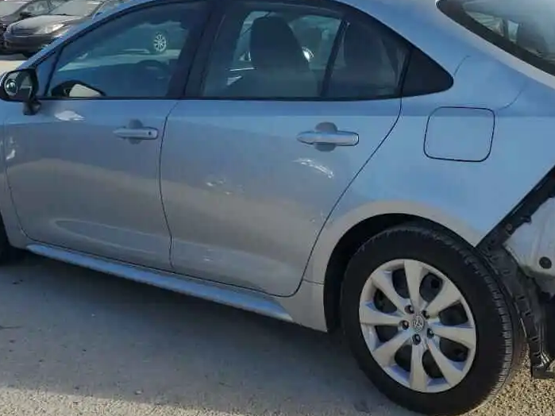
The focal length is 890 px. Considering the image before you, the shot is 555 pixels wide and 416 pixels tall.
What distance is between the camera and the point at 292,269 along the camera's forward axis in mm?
3709

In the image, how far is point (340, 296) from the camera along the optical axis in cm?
366

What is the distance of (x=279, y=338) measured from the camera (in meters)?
4.25

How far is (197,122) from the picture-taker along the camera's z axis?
3.98 metres

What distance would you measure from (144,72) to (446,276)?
6.38 feet

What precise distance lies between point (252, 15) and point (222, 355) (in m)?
1.55

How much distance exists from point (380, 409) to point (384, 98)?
123 centimetres

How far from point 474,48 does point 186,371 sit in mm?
1860

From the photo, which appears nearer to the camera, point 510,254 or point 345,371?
point 510,254

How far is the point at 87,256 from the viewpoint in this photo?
4.68 m

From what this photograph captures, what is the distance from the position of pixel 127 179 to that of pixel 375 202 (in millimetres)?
1439

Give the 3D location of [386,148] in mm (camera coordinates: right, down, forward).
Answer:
(411, -224, 3330)

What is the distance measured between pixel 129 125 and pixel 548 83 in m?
2.04

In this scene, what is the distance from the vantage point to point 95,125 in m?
4.44

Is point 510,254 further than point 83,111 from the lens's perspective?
No

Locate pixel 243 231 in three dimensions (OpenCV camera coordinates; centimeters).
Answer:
(-14, 10, 383)

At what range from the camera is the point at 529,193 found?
2980 millimetres

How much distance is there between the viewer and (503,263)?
3071 mm

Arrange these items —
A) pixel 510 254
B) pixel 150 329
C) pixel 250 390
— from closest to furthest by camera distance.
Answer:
pixel 510 254
pixel 250 390
pixel 150 329

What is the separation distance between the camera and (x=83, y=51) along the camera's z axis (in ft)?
15.3

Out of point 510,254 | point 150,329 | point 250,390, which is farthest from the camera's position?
point 150,329

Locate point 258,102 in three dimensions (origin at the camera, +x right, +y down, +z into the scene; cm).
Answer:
(-8, -45, 382)
